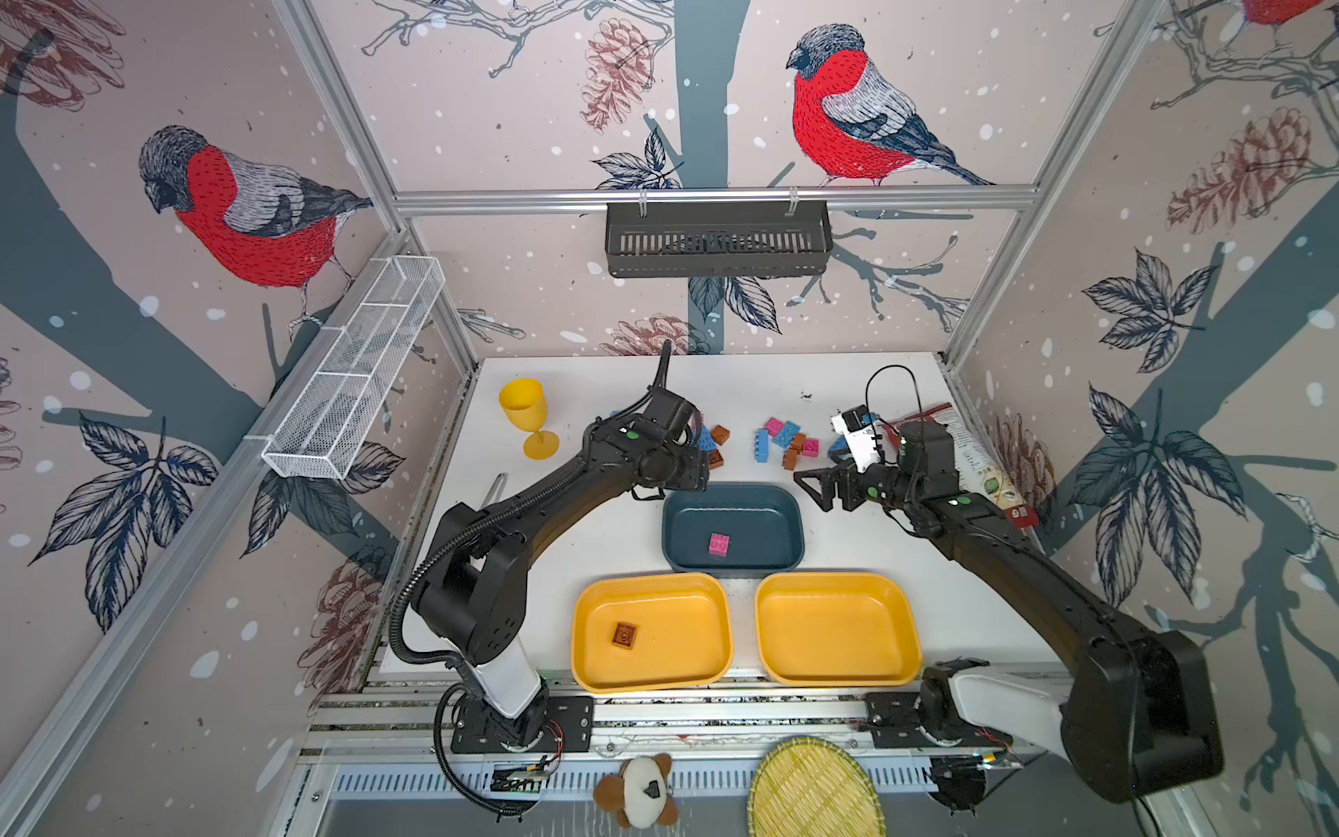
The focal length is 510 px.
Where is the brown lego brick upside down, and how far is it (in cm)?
(623, 635), 81.2 cm
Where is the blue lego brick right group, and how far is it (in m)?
(789, 430), 1.106 m
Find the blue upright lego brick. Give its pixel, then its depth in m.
(762, 444), 1.062 m
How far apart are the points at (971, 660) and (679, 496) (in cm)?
50.1
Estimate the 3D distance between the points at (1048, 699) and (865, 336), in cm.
88.3
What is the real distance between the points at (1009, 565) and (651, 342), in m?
0.910
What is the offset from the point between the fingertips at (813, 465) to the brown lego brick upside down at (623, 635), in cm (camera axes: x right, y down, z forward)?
-31.1, 26.8, -2.8
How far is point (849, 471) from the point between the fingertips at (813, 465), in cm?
10.8
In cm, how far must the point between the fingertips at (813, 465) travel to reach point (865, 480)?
11.2
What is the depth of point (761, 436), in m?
1.074
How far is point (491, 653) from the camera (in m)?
0.481
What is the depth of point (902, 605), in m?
0.805
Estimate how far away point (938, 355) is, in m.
1.288
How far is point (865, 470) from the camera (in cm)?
74.6
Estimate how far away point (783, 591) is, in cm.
86.6
